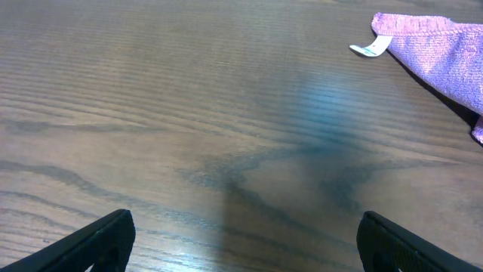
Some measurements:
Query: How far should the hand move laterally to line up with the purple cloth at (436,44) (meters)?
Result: right: 0.180 meters
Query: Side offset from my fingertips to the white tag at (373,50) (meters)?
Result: right: 0.130 meters
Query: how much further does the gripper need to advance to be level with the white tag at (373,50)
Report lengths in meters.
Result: 0.185 meters
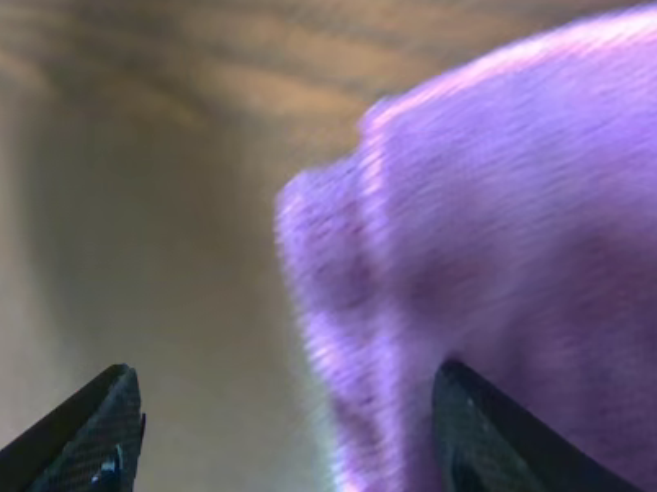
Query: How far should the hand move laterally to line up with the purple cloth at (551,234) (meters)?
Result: right: 0.058 meters
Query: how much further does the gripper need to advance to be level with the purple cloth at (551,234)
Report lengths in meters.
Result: 0.030 meters
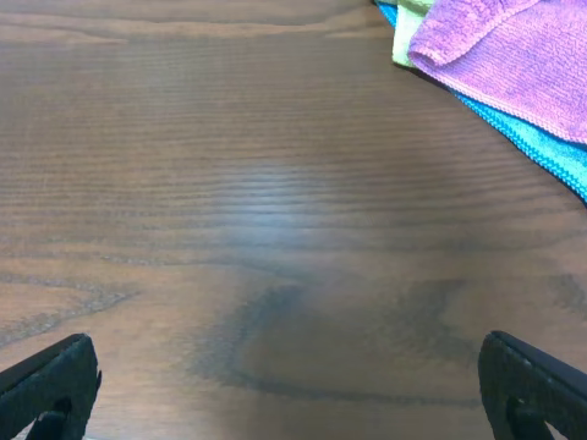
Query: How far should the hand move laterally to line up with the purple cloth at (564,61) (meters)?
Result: right: 0.152 meters
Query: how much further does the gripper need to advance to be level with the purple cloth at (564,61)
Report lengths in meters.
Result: 0.159 meters
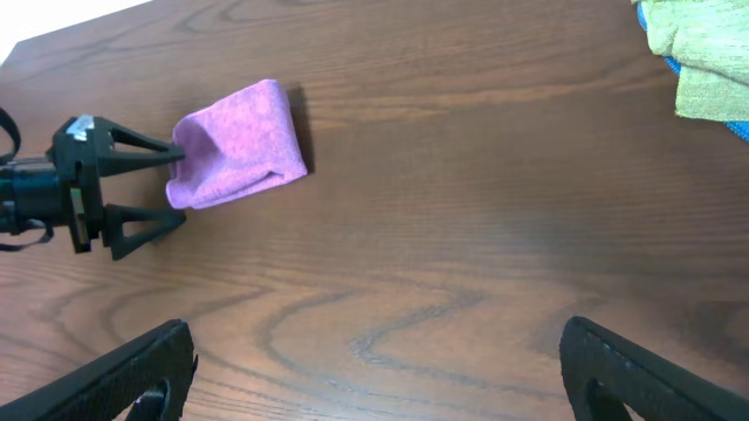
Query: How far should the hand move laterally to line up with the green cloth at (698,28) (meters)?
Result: right: 0.245 meters
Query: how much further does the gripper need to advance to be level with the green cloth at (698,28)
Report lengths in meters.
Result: 0.245 meters
